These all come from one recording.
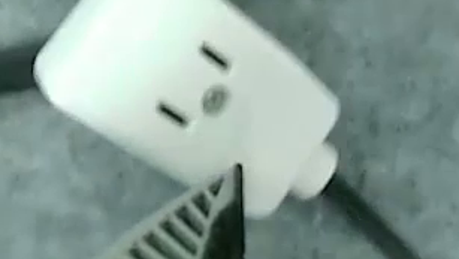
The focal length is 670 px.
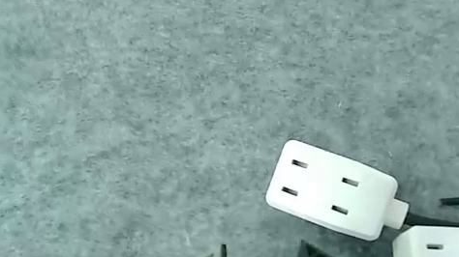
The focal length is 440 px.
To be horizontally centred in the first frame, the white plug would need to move right.
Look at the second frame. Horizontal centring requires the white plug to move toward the left.
